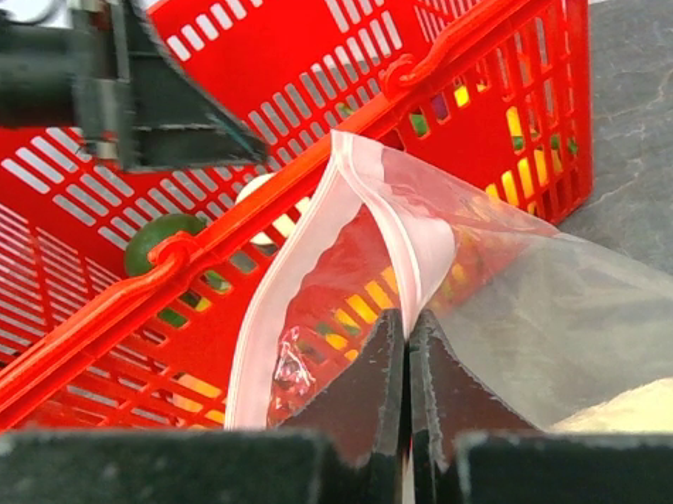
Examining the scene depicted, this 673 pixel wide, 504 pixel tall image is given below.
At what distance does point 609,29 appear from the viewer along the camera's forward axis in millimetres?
604

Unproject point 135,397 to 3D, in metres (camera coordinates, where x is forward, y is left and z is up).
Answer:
(0.361, 0.111, -0.082)

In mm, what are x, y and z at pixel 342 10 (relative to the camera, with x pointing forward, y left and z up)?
(587, -7, 230)

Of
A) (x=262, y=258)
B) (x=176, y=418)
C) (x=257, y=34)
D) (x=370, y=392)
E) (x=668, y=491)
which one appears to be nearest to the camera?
(x=668, y=491)

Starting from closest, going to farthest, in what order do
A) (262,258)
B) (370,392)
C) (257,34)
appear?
(370,392), (262,258), (257,34)

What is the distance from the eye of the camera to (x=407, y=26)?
2.009 feet

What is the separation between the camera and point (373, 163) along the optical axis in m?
0.176

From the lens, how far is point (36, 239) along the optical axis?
0.544 metres

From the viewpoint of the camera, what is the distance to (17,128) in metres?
0.361

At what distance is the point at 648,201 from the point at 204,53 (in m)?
0.403

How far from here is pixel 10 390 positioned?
1.026ft

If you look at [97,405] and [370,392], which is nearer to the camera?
[370,392]

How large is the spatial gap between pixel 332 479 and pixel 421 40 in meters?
0.631

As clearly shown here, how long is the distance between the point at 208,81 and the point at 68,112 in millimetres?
236

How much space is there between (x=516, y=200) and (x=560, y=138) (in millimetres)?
54

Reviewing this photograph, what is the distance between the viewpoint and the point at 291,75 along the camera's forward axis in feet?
1.976

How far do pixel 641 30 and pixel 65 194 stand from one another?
0.574 m

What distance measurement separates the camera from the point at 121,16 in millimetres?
322

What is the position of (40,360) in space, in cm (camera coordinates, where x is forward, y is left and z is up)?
(31.0, 13.9, -5.2)

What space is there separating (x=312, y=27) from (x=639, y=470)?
59.9 centimetres

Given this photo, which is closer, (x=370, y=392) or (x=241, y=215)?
(x=370, y=392)

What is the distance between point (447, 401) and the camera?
8.7 centimetres
